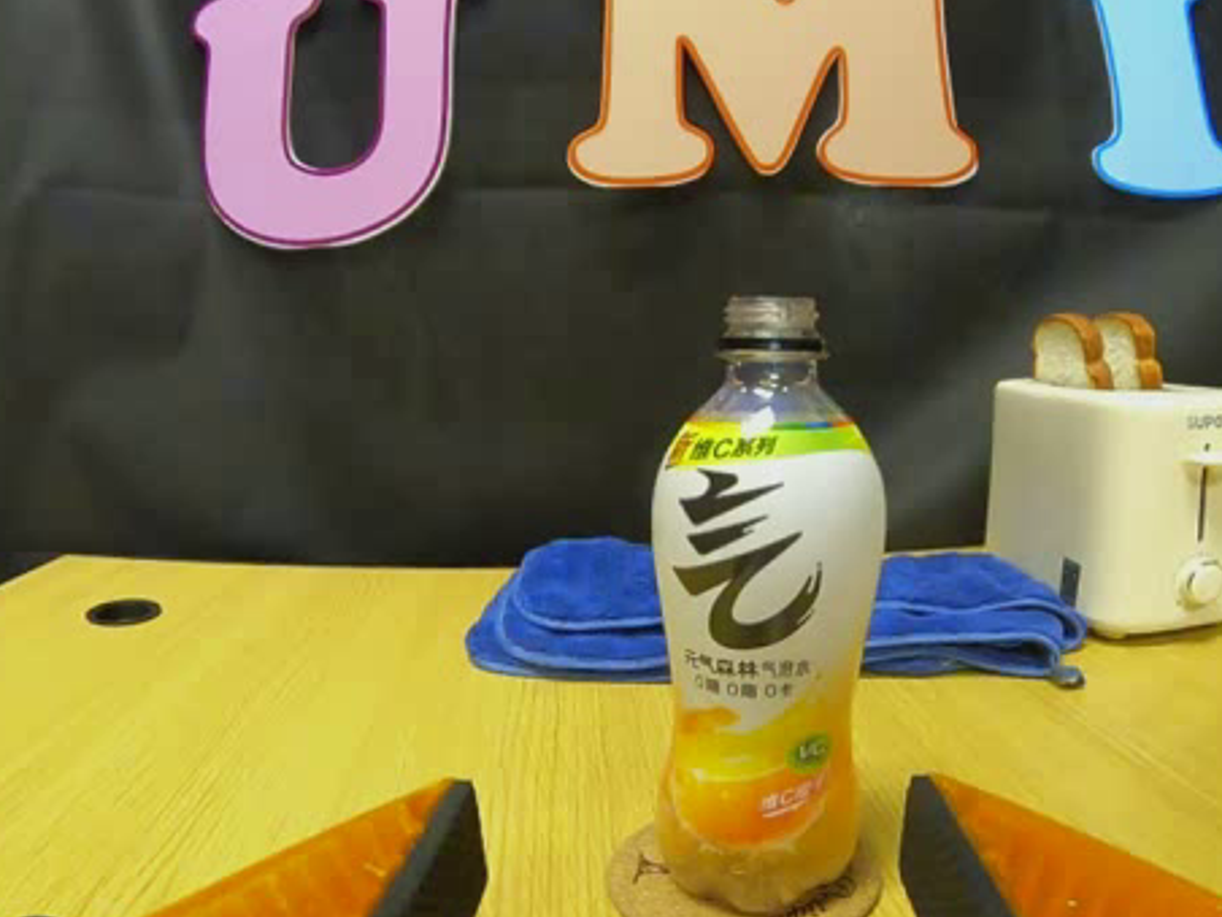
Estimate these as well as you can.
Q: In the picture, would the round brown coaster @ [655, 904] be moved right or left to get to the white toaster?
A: right
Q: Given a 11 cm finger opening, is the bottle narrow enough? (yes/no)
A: yes
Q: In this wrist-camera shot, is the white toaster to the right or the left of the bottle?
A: right
